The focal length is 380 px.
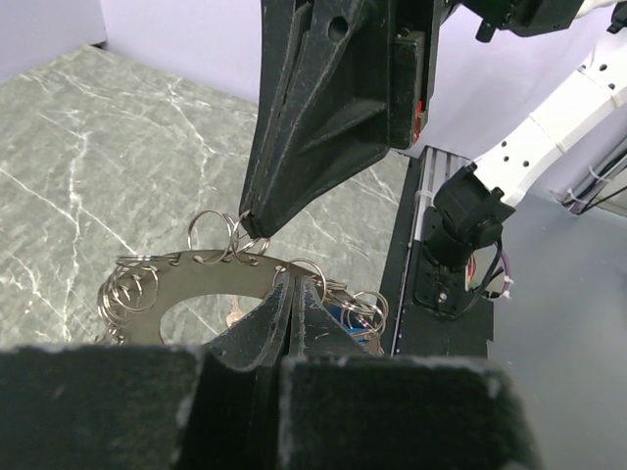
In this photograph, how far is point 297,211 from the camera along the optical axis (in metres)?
0.160

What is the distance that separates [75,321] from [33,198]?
205mm

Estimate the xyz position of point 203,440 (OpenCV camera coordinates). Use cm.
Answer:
(-1.1, 2.1, 3.9)

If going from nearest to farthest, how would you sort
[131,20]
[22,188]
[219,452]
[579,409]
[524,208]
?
[219,452], [579,409], [22,188], [524,208], [131,20]

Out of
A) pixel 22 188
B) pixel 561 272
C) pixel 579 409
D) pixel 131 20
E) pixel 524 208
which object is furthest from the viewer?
pixel 131 20

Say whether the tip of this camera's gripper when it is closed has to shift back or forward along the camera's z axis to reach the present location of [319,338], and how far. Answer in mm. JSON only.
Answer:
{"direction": "back", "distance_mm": 63}

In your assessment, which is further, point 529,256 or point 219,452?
point 529,256

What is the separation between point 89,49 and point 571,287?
983 millimetres

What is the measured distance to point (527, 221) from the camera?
2.212 feet

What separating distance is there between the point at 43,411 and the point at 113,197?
56.5 cm

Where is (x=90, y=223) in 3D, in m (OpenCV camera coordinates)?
(-0.288, -0.018, 0.494)

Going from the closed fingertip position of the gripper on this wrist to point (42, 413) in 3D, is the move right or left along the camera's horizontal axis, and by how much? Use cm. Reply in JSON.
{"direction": "left", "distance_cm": 1.6}

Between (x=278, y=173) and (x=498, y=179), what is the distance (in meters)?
0.385

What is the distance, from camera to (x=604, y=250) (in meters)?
0.666

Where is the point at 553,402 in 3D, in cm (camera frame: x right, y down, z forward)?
(28.8, 19.8, 45.3)

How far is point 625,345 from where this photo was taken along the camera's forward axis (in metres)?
0.535

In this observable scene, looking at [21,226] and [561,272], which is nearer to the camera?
[21,226]

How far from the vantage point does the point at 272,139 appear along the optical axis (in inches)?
5.64

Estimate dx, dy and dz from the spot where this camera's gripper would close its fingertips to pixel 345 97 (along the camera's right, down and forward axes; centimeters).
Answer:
(2.0, -7.7, 1.3)

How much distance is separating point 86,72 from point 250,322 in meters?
0.809

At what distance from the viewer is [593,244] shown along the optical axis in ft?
2.200

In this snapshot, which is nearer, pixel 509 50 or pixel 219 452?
pixel 219 452

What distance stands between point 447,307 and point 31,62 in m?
0.817

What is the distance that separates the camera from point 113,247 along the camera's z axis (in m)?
0.478

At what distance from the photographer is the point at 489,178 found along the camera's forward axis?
1.486 ft

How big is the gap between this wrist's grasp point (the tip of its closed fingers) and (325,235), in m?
0.413

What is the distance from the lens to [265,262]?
15.6 centimetres
